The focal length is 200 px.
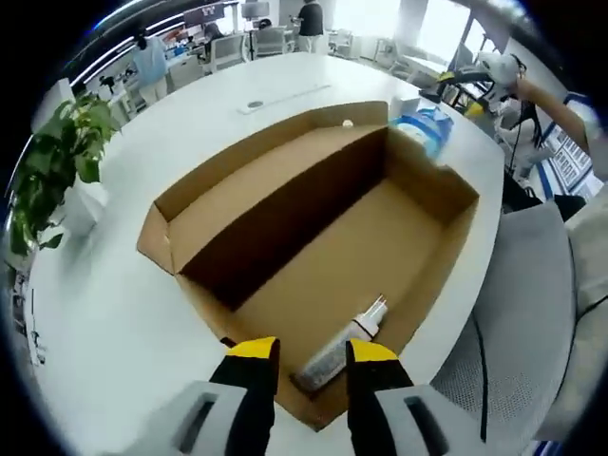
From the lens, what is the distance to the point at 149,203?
258 millimetres

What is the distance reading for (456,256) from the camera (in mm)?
150

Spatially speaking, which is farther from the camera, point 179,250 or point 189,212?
point 189,212

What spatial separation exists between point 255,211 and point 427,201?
0.779 ft

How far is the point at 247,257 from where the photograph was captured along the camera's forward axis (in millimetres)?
186

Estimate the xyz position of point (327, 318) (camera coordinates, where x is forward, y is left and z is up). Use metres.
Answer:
(0.203, -0.015, -0.076)

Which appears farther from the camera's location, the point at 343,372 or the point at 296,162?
the point at 296,162

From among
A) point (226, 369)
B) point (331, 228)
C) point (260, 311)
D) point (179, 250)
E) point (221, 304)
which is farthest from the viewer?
point (331, 228)

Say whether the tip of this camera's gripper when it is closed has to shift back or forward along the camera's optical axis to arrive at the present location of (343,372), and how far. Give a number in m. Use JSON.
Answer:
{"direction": "forward", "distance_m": 0.036}

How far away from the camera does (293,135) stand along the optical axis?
0.981ft

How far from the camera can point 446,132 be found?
34.8 centimetres

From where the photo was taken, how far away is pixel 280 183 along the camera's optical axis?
165 mm

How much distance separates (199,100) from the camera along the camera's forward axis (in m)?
0.419

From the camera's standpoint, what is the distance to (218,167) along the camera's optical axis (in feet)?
0.802

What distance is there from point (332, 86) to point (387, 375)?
0.649 m

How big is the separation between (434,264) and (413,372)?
132 mm

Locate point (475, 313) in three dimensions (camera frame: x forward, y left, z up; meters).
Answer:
(0.231, -0.261, -0.105)

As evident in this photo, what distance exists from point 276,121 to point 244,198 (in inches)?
11.03

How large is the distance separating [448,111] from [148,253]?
0.896 metres

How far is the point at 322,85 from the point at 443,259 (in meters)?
0.576

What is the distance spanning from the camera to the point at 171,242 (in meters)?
0.167

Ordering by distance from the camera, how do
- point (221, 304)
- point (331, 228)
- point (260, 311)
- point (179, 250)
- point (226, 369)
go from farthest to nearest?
1. point (331, 228)
2. point (260, 311)
3. point (221, 304)
4. point (179, 250)
5. point (226, 369)

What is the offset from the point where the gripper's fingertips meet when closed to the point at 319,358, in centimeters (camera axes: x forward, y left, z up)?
(3.8, -0.8, -5.0)

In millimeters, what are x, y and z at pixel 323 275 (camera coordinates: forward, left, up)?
(223, -11, -31)

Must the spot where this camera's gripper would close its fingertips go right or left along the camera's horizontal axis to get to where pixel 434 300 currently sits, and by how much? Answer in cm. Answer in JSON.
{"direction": "right", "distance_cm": 9.6}

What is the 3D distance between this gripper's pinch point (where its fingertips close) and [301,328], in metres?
0.082

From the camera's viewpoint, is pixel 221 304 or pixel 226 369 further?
pixel 221 304
